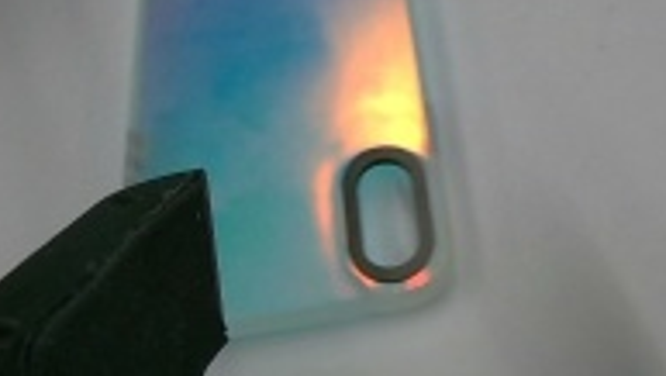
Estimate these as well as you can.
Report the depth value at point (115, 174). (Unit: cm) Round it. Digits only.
20
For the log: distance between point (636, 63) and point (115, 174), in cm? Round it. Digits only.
14
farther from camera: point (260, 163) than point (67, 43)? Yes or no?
No.
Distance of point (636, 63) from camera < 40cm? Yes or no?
Yes.
